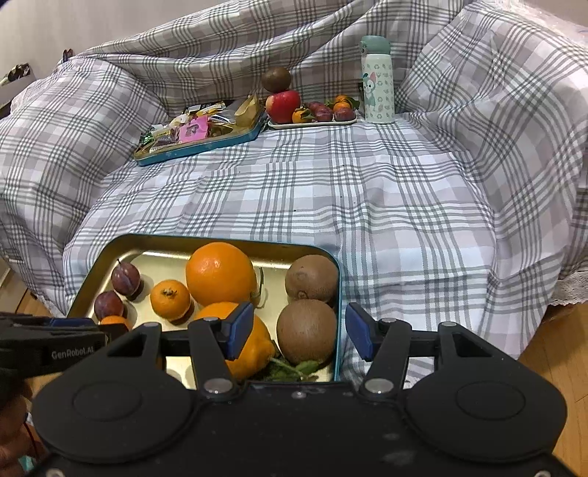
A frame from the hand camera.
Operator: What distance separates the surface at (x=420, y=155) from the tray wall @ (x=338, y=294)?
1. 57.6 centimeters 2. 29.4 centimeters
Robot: 2.
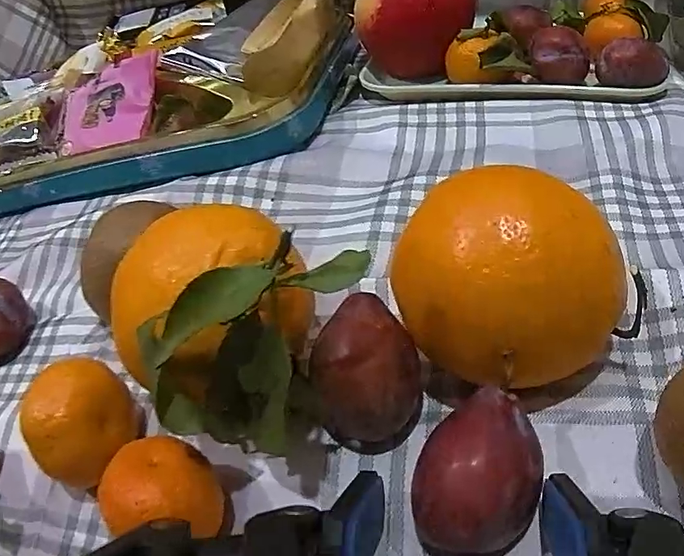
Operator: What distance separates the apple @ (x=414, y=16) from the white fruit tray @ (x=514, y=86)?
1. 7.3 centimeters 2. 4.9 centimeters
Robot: 1.
